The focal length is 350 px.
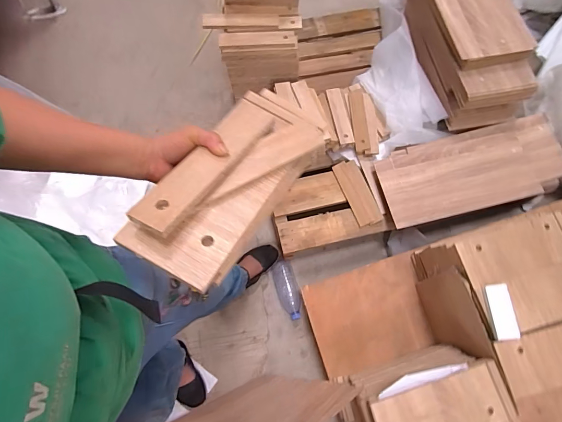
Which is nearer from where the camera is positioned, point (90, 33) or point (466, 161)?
point (466, 161)

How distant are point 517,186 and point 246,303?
979 mm

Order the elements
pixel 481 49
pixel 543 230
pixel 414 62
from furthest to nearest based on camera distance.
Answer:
pixel 414 62, pixel 481 49, pixel 543 230

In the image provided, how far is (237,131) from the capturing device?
0.485 metres

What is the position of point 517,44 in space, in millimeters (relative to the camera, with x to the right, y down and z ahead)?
(729, -510, 1046)

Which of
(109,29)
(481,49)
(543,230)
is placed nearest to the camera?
(543,230)

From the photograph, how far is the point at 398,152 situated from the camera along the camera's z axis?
1.160 m

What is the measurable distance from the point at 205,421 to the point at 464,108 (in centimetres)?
111.5

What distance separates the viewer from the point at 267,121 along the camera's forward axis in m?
0.501

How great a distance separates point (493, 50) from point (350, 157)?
533mm

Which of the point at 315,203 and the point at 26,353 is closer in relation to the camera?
the point at 26,353

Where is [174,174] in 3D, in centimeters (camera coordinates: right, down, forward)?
(-12.8, -4.3, 43.1)

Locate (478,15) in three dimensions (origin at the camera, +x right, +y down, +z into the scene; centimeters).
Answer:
(61.2, -60.3, 106.6)

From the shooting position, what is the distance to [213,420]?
2.134 feet

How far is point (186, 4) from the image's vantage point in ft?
5.343

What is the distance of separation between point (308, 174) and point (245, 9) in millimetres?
562

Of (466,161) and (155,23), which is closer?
(466,161)

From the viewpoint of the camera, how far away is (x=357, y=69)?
52.25 inches

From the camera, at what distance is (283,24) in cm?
110.8

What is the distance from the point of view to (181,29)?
1.594 metres

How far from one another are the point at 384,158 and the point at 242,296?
2.195 feet

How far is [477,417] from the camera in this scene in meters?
0.704

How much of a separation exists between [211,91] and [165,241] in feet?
4.140
